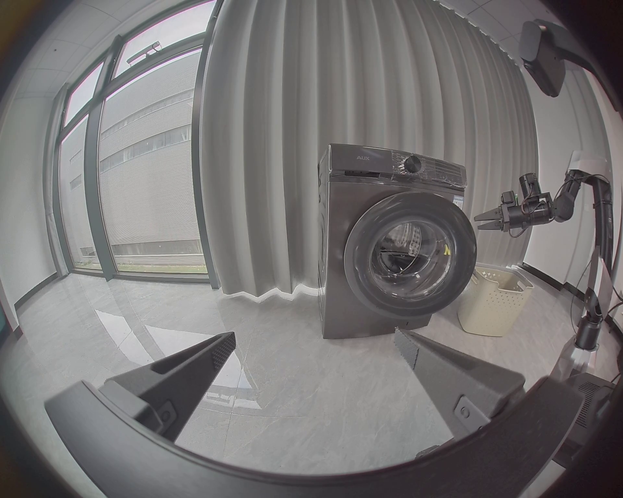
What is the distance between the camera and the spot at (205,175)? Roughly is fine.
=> Close to 0.81 m.
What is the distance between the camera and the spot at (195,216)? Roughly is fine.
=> Close to 1.13 m.
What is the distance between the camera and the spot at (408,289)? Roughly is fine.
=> Close to 0.66 m.
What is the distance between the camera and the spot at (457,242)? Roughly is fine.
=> Close to 0.51 m.
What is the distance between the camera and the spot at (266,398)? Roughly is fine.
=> Close to 0.49 m.
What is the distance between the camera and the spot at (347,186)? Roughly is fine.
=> Close to 0.52 m.
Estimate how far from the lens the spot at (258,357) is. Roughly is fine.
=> The spot at (258,357) sits about 0.67 m away.
